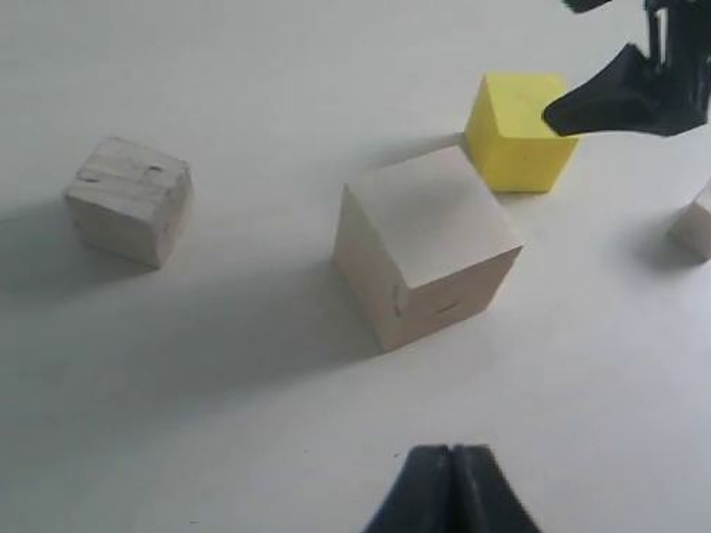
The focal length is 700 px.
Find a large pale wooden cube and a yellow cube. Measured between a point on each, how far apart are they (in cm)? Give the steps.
Large pale wooden cube: pixel (429, 246), depth ~ 39.3 cm
Yellow cube: pixel (517, 153), depth ~ 49.0 cm
Gap across the image ~ 9.4 cm
Depth gap = 49.0 - 39.3 = 9.7 cm
Distance = sqrt(gap across the image**2 + depth gap**2) = sqrt(9.4**2 + 9.7**2) = 13.5 cm
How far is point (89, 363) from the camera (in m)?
0.400
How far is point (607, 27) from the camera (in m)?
0.654
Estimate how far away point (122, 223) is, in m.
0.402
